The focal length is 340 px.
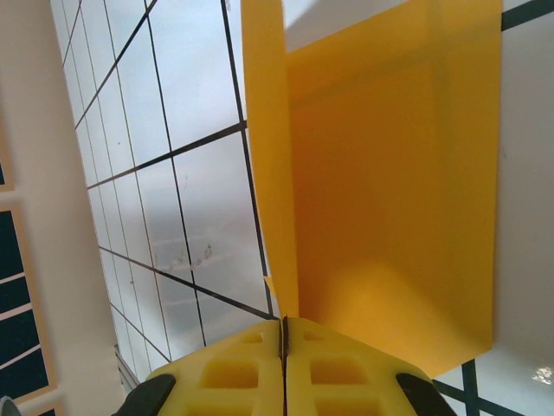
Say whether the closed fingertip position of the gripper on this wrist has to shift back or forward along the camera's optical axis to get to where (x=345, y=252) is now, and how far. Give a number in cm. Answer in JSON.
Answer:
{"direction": "forward", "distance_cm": 3.2}

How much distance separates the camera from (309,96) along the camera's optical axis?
12.8 centimetres

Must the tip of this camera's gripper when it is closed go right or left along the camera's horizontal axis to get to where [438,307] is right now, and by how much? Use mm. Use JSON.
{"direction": "right", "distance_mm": 45}

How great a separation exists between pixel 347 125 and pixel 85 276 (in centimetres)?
62.1

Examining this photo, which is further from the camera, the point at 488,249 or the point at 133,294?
the point at 133,294

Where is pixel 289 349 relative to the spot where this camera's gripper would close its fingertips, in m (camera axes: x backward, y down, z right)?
(0.021, -0.005, 0.001)

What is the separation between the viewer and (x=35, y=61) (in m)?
0.56

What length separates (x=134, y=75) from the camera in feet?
0.93

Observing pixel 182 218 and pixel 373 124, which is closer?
pixel 373 124

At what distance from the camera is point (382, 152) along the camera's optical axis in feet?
0.35

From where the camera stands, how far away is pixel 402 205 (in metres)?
0.10

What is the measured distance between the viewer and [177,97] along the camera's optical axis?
0.735 feet

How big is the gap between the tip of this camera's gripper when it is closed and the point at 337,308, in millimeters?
45

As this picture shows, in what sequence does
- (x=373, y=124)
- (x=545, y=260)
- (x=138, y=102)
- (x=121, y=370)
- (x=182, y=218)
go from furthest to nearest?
(x=121, y=370)
(x=138, y=102)
(x=182, y=218)
(x=373, y=124)
(x=545, y=260)

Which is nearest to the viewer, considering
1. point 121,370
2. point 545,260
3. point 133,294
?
point 545,260

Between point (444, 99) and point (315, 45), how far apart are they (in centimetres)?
5.4

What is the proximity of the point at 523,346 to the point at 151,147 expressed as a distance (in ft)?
0.89

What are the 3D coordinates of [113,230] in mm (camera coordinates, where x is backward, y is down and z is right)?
(-459, 25, -219)

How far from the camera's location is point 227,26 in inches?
6.48

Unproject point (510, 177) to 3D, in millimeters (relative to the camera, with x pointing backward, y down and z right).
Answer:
(-82, -8, 56)

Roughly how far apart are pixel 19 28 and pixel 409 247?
704 millimetres

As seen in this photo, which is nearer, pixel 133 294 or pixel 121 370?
pixel 133 294

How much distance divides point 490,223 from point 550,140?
0.02m

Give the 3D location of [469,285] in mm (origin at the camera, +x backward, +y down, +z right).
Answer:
(-92, 20, 52)

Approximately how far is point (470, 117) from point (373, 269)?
0.181 feet

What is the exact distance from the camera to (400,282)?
0.11 m

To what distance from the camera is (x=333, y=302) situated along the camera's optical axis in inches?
5.24
